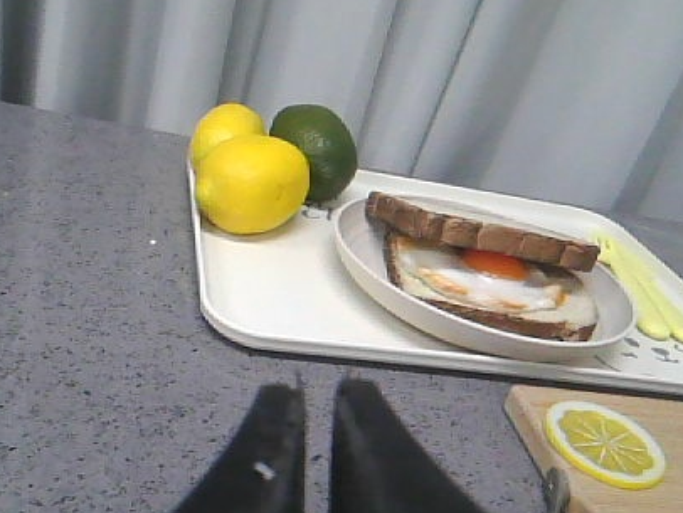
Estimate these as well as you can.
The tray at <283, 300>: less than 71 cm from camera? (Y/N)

Y

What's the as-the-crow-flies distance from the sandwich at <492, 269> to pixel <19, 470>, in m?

Approx. 0.310 m

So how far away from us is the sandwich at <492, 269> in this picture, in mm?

Approx. 525 mm

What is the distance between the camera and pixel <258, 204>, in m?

Approx. 0.520 m

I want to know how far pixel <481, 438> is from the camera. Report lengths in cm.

Approx. 42.1 cm

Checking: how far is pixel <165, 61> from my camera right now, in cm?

Approx. 67.1 cm

